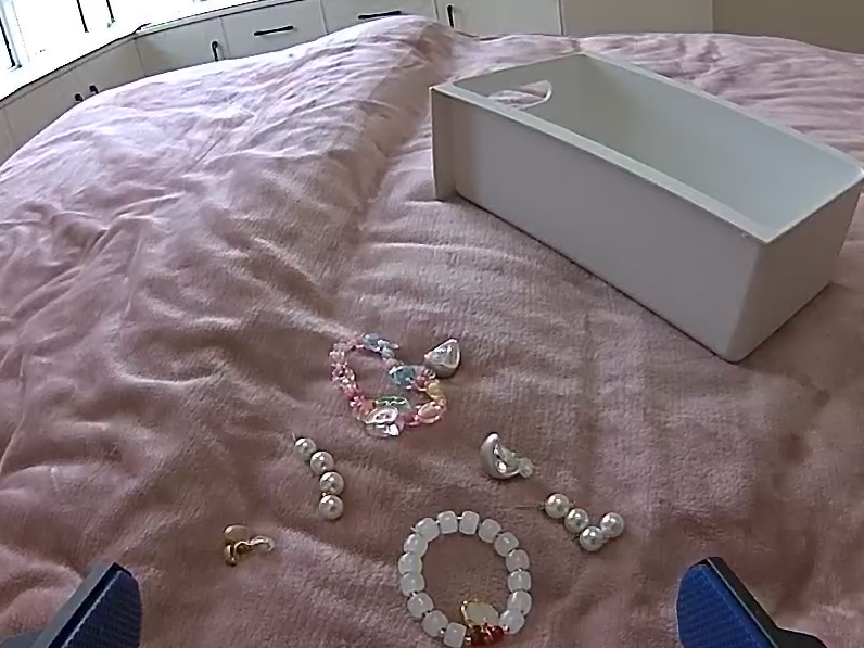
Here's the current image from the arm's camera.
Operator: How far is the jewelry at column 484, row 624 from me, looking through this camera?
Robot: 0.269 meters
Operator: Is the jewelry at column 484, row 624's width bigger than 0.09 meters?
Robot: no
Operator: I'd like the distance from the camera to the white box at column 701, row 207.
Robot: 0.334 meters
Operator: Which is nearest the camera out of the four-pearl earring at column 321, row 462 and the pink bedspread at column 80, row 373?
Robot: the four-pearl earring
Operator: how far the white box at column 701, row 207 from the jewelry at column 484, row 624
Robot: 0.246 meters
